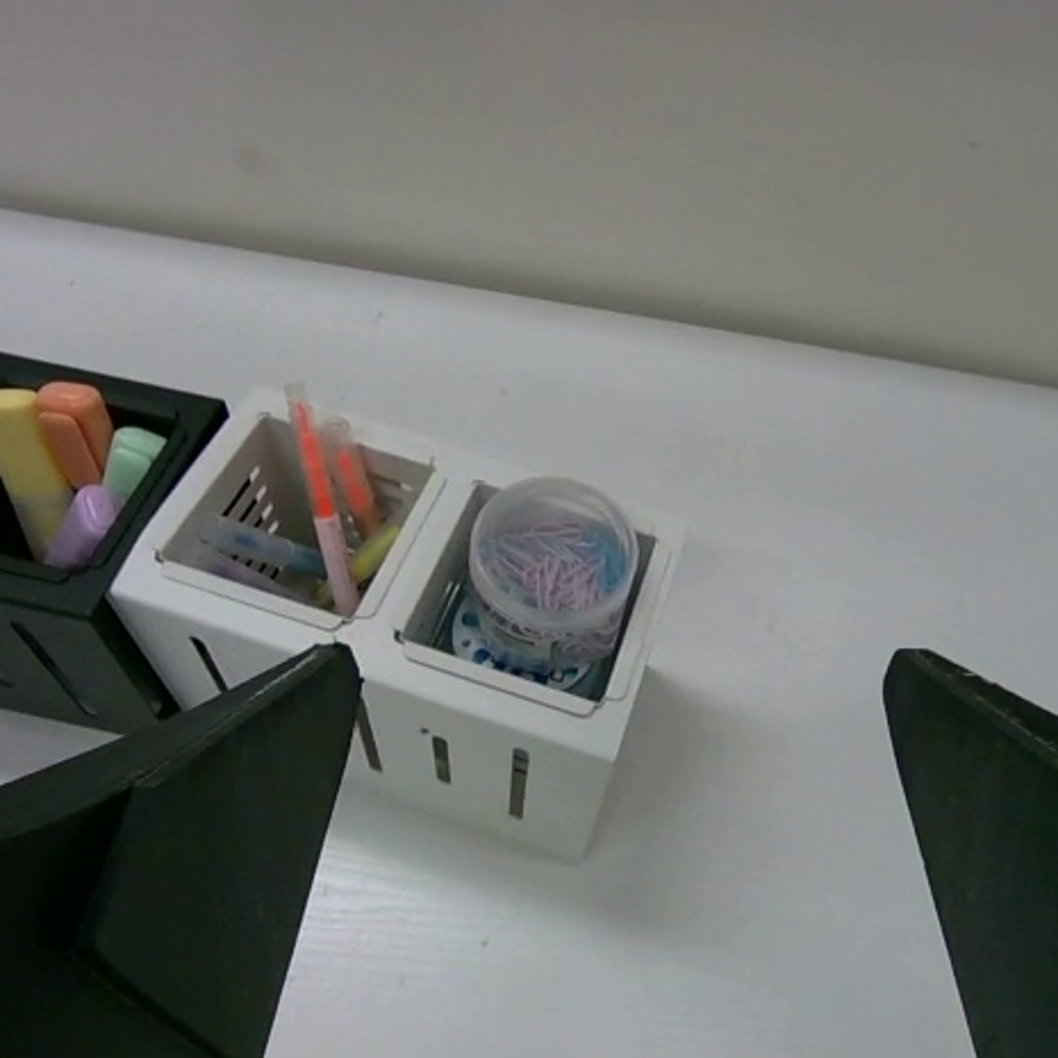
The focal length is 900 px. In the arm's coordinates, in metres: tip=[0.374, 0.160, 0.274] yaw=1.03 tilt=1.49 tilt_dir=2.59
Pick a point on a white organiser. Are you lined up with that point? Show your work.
White organiser: at (510, 756)
Going straight down, the gripper lands at: (544, 982)
Offset right in the picture ≈ -0.019 m
Offset up in the picture ≈ 0.055 m
Picture right, in the arm's axes = (cos(yaw), sin(yaw)) = (cos(1.03), sin(1.03)) = (0.515, 0.857)
Picture up, in the arm's axes = (-sin(yaw), cos(yaw)) = (-0.857, 0.515)
Move = offset right × picture right + offset up × picture up = -0.019 × (0.515, 0.857) + 0.055 × (-0.857, 0.515) = (-0.057, 0.012) m
New position = tip + move = (0.374, 0.160) + (-0.057, 0.012) = (0.317, 0.172) m
Length of the move = √((-0.057)² + 0.012²) = 0.058 m
Lined up (within 0.02 m)? 0.058 ≥ 0.02, so no
